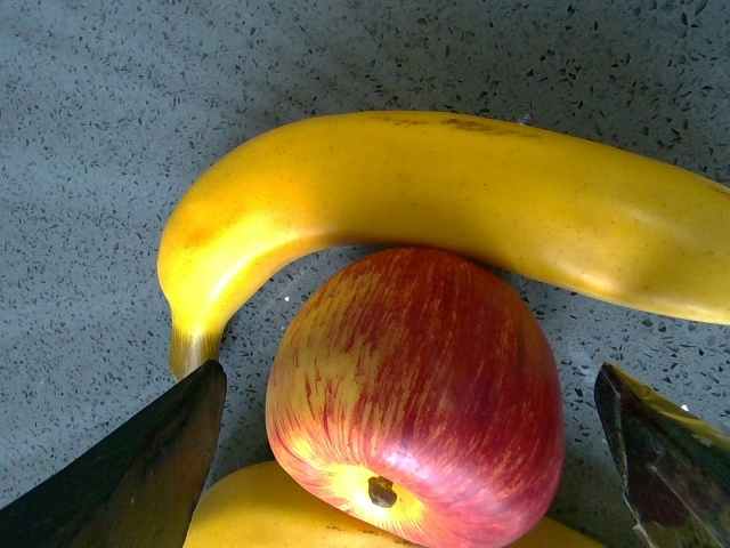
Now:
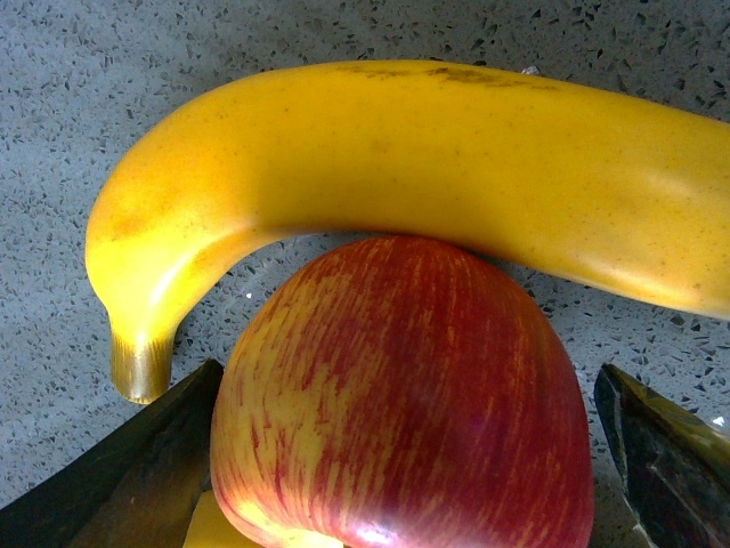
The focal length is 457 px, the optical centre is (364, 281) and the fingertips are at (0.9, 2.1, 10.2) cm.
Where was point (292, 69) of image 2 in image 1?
[335, 116]
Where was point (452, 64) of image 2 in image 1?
[460, 115]
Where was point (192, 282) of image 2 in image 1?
[244, 284]
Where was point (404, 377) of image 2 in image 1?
[419, 343]
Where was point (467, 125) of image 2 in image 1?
[470, 162]
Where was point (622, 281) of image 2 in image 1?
[589, 284]
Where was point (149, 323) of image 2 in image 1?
[206, 318]
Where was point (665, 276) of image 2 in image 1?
[621, 280]
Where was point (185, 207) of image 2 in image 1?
[247, 221]
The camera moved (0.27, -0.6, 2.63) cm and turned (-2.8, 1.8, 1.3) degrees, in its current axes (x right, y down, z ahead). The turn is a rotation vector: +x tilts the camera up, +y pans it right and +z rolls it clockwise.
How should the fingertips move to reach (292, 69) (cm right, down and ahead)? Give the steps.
Match in image 1: (335, 116)
Lens distortion: small
Without the rotation = (335, 116) rotated by (2.8, -1.8, -1.3) degrees = (316, 91)
Shift in x = 316 - 292 = 24 px
Pixels from centre = 316 - 364 = -48 px
Depth = (focal length * move right - pixels from centre * move ahead) / shift = (457 * 0.27 - (-48) * 2.63) / 24 = (123.39 - (-126.24)) / 24 = 249.63 / 24 = 10.4 cm
Right of the camera = (x - centre x) * depth / focal length = (292 - 364) * 10.4 / 457 = -1.6 cm
Down from the camera = (y - centre y) * depth / focal length = (69 - 281) * 10.4 / 457 = -4.8 cm
From the fingertips = (right, down, depth) - fingertips = (-1.6, -4.8, 10.4) - (0.9, 2.1, 10.2) = (-2.5, -6.9, 0.2) cm
Between the fingers? no
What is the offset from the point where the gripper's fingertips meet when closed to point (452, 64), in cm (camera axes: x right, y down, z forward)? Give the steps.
Match in image 1: (460, 115)
Lens distortion: small
Without the rotation = (460, 115) rotated by (2.8, -1.8, -1.3) degrees = (443, 88)
Shift in y = 88 - 64 = 24 px
Pixels from centre = 88 - 281 = -193 px
Depth = (focal length * move down - pixels from centre * move ahead) / shift = (457 * (-0.6) - (-193) * 2.63) / 24 = (-274.2 - (-507.59)) / 24 = 233.39 / 24 = 9.7 cm
Right of the camera = (x - centre x) * depth / focal length = (452 - 364) * 9.7 / 457 = 1.9 cm
Down from the camera = (y - centre y) * depth / focal length = (64 - 281) * 9.7 / 457 = -4.6 cm
From the fingertips = (right, down, depth) - fingertips = (1.9, -4.6, 9.7) - (0.9, 2.1, 10.2) = (1.0, -6.7, -0.5) cm
Between the fingers? no
